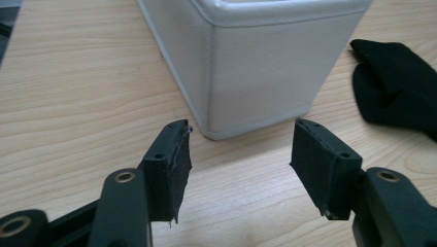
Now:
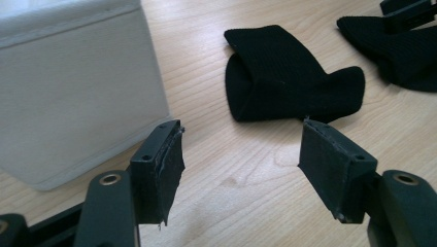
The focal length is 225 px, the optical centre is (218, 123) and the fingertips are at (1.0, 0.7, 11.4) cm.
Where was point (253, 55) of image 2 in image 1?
[385, 66]
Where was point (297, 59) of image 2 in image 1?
[426, 78]
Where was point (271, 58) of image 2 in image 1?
[402, 73]
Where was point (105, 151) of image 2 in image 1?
[262, 120]
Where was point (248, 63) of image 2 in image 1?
[381, 73]
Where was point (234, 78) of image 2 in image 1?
[362, 84]
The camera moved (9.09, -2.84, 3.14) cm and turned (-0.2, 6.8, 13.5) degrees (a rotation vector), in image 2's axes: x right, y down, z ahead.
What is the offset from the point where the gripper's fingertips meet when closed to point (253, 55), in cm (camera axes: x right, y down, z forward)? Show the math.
In image 1: (385, 66)
Lens distortion: small
Corrected for the turn = (385, 66) rotated by (0.2, -6.8, -13.5) degrees = (331, 37)
Parallax in x = 331 − 253 = 78 px
Pixels from centre = 331 − 218 = 113 px
Depth = (focal length × move right − pixels from centre × move ahead) ÷ parallax = (225 × 9.09 − 113 × 3.14) ÷ 78 = (2045.25 − 354.82) ÷ 78 = 1690.43 ÷ 78 = 21.7 cm
Right of the camera = (x − centre x) × depth ÷ focal length = (253 − 218) × 21.7 ÷ 225 = 3.4 cm
Down from the camera = (y − centre y) × depth ÷ focal length = (55 − 123) × 21.7 ÷ 225 = -6.6 cm
From the fingertips = (right, down, depth) − fingertips = (3.4, -6.6, 21.7) − (1.0, 0.7, 11.4) = (2.4, -7.3, 10.3) cm
Between the fingers? no
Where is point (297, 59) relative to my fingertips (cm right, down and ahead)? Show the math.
In image 1: (426, 78)
Lens distortion: small
Corrected for the turn = (426, 78) rotated by (0.2, -6.8, -13.5) degrees = (367, 41)
Parallax in x = 367 − 297 = 70 px
Pixels from centre = 367 − 218 = 149 px
Depth = (focal length × move right − pixels from centre × move ahead) ÷ parallax = (225 × 9.09 − 149 × 3.14) ÷ 70 = (2045.25 − 467.86) ÷ 70 = 1577.39 ÷ 70 = 22.5 cm
Right of the camera ≈ 8.0 cm
Down from the camera ≈ -6.6 cm
From the fingertips = (right, down, depth) − fingertips = (8.0, -6.6, 22.5) − (1.0, 0.7, 11.4) = (7.0, -7.3, 11.1) cm
Between the fingers? no
